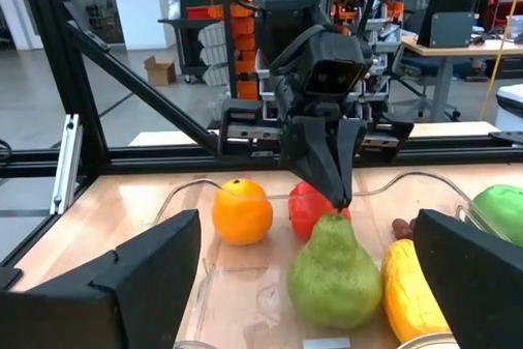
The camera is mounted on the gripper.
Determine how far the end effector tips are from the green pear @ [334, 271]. 179 millimeters from the fingertips.
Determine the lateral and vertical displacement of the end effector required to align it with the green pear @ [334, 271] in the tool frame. You'd move 37 millimeters to the right and 121 millimeters down.
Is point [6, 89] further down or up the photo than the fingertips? In the photo, point [6, 89] appears further up.
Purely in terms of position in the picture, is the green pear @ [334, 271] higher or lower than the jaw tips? The green pear @ [334, 271] is lower in the picture.
